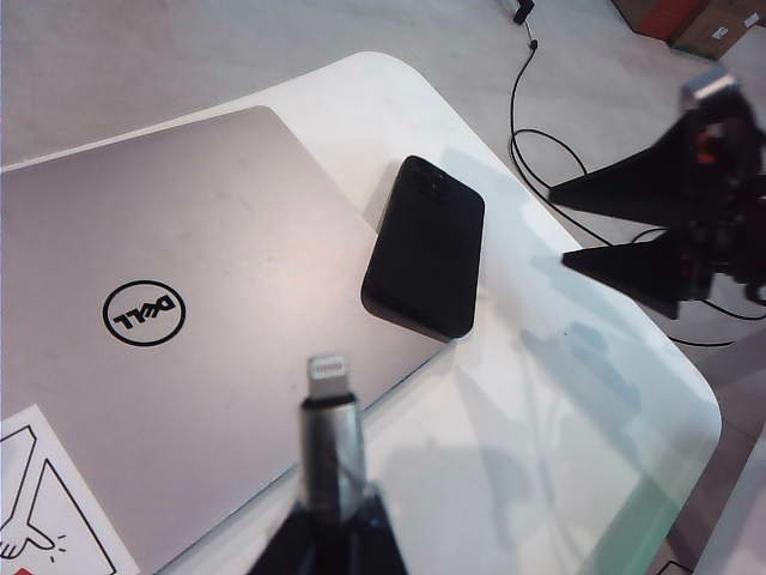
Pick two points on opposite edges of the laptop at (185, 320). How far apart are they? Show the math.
Physical span ≈ 22.4 cm
Endpoints: (59, 158), (294, 460)
Span in the image = √((294 - 59)² + (460 - 158)²) = 383 px
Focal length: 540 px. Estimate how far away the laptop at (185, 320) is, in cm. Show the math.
Distance = focal length · physical span / span in the image = 540 · 22.4 / 383 = 31.6 cm
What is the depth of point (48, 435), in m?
0.25
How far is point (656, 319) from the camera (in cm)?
156.2
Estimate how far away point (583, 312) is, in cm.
45.7
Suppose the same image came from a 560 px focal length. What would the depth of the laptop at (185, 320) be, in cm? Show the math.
Distance = focal length · physical span / span in the image = 560 · 22.4 / 383 = 32.8 cm
